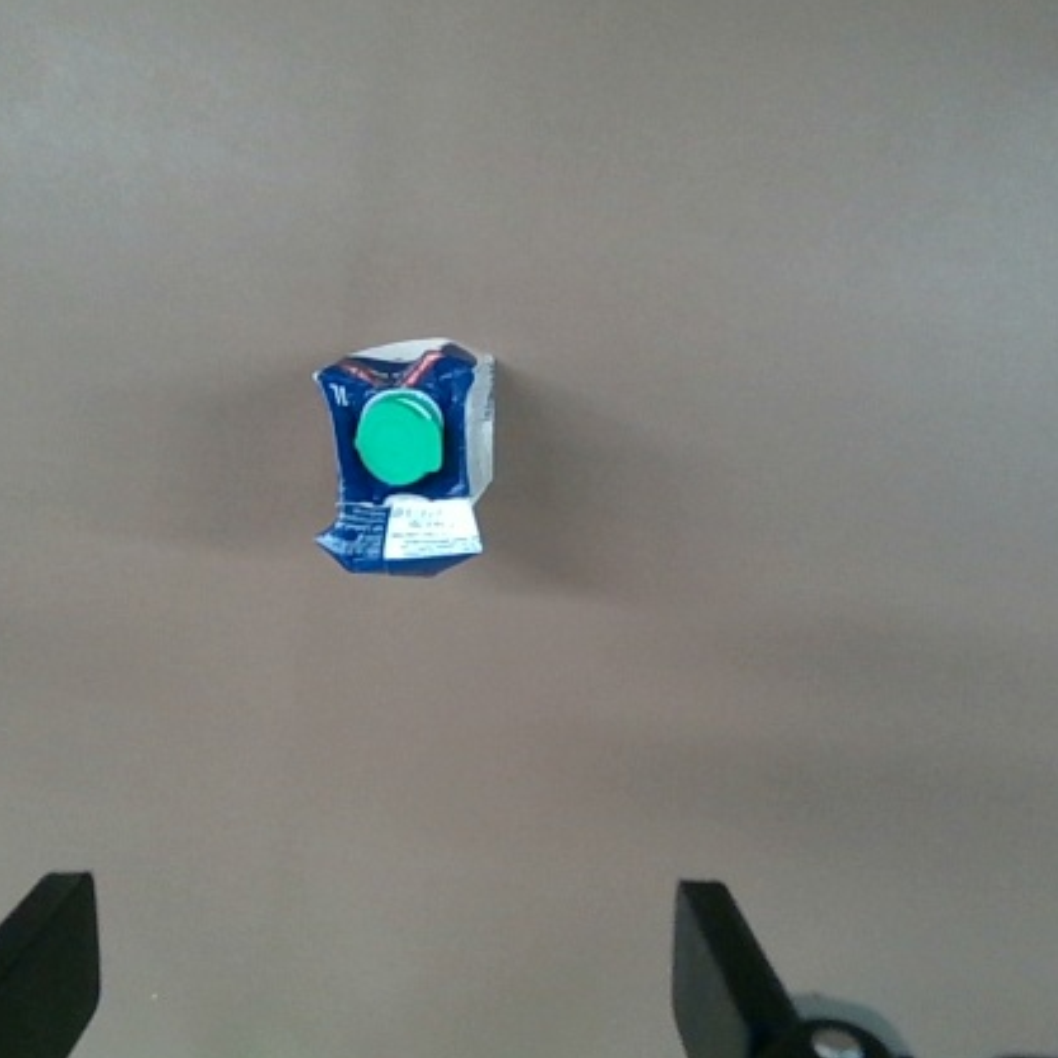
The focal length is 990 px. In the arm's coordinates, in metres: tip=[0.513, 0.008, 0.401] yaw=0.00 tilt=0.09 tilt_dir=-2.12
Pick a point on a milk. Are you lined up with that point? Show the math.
Milk: at (399, 465)
Going straight down, the gripper lands at: (466, 517)
Error right in the picture ≈ -0.018 m
Error up in the picture ≈ 0.052 m
Picture right, in the arm's axes = (cos(yaw), sin(yaw)) = (cos(0.00), sin(0.00)) = (1.000, 0.000)
Picture up, in the arm's axes = (-sin(yaw), cos(yaw)) = (0.000, 1.000)
Move = error right × picture right + error up × picture up = -0.018 × (1.000, 0.000) + 0.052 × (0.000, 1.000) = (-0.018, 0.052) m
Target = tip + move = (0.513, 0.008) + (-0.018, 0.052) = (0.495, 0.060) m
Distance to move = √((-0.018)² + 0.052²) = 0.055 m
Lined up (within 0.02 m)? 0.055 ≥ 0.02, so no
